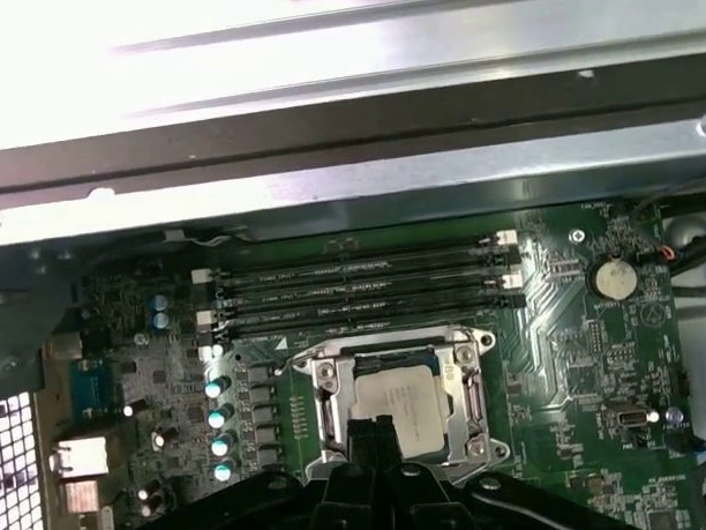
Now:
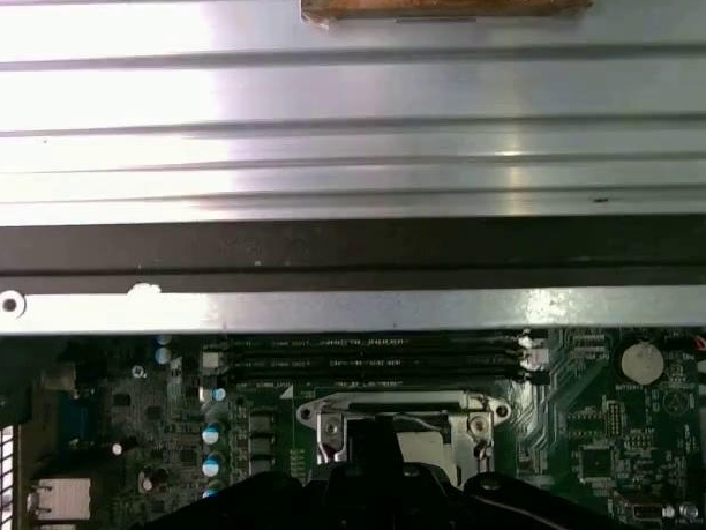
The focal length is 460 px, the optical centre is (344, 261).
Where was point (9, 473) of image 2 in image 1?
[30, 436]
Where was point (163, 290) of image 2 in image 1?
[118, 191]
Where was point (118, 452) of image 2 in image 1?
[129, 413]
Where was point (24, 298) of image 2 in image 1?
[0, 213]
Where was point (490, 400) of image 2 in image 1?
[474, 330]
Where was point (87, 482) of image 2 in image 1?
[102, 439]
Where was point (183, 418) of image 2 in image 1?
[187, 378]
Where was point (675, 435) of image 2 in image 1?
[655, 346]
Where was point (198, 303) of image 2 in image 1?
[148, 199]
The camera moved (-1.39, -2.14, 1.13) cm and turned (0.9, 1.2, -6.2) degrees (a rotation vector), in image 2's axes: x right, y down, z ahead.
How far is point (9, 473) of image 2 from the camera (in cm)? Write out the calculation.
Same point in image 1: (30, 436)
Lens distortion: small
Without the rotation = (30, 436) rotated by (-0.9, -1.2, 6.2) degrees = (-4, 411)
Disparity in y = 411 - 473 = -62 px
Pixels from centre = 411 - 261 = 150 px
Depth = (focal length * move down - pixels from centre * move ahead) / disparity = (460 * (-2.14) - 150 * 1.13) / (-62) = (-984.4 - 169.5) / (-62) = -1153.9 / (-62) = 18.6 cm
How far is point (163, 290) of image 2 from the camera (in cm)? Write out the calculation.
Same point in image 1: (118, 191)
Lens distortion: small
Without the rotation = (118, 191) rotated by (-0.9, -1.2, 6.2) degrees = (115, 173)
Disparity in y = 173 - 290 = -117 px
Pixels from centre = 173 - 261 = -88 px
Depth = (focal length * move down - pixels from centre * move ahead) / disparity = (460 * (-2.14) - (-88) * 1.13) / (-117) = (-984.4 - (-99.44)) / (-117) = -884.96 / (-117) = 7.6 cm
